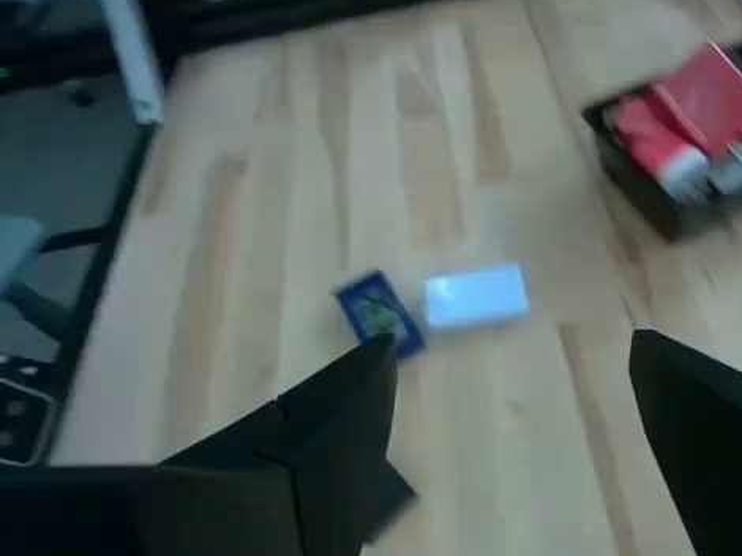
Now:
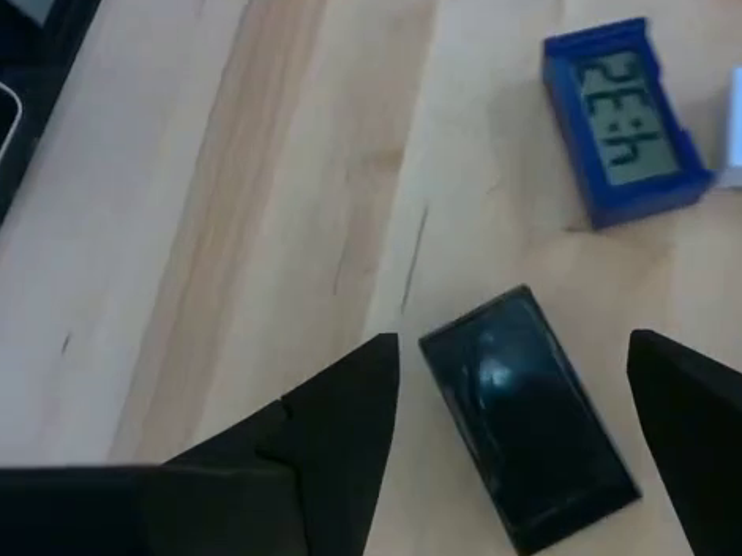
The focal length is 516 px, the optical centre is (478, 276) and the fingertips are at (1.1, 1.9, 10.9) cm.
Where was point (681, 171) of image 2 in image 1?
[409, 334]
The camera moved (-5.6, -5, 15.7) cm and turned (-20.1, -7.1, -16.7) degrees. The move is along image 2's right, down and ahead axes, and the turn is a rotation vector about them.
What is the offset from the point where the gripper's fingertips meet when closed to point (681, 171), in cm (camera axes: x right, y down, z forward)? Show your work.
Same point in image 1: (409, 334)
Lens distortion: small
Corrected for the turn = (409, 334) rotated by (20.1, 7.1, 16.7) degrees = (485, 139)
Disparity in x = 485 - 681 = -196 px
Pixels from centre = 485 - 478 = 7 px
Depth = (focal length × move right - pixels from centre × move ahead) / disparity = (516 × (-5.6) - 7 × 15.7) / (-196) = (-2889.6 - 109.9) / (-196) = -2999.5 / (-196) = 15.3 cm
Right of the camera = (x - centre x) × depth / focal length = (681 - 478) × 15.3 / 516 = 6.0 cm
Down from the camera = (y - centre y) × depth / focal length = (171 - 276) × 15.3 / 516 = -3.1 cm
Offset = (right, down, depth) - fingertips = (6.0, -3.1, 15.3) - (1.1, 1.9, 10.9) = (4.9, -5.0, 4.4) cm
Between the fingers? no
